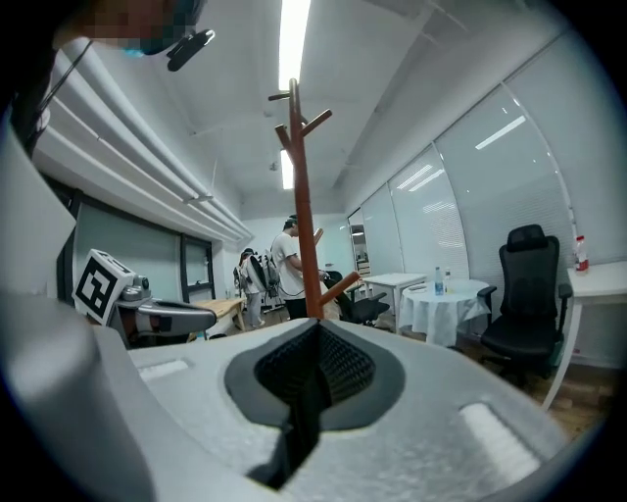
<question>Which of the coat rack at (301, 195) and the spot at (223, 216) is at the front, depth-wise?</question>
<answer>coat rack at (301, 195)</answer>
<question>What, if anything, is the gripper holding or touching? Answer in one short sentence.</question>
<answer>The gripper does not appear to be holding anything.</answer>
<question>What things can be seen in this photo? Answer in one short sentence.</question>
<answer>A wooden coat rack, office chairs, tables, bottles, a cube with a black-and-white marker, ceiling lights and some people are in view.</answer>
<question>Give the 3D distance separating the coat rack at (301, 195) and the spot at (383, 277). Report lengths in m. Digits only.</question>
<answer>2.25</answer>
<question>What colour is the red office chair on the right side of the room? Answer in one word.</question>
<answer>Black</answer>
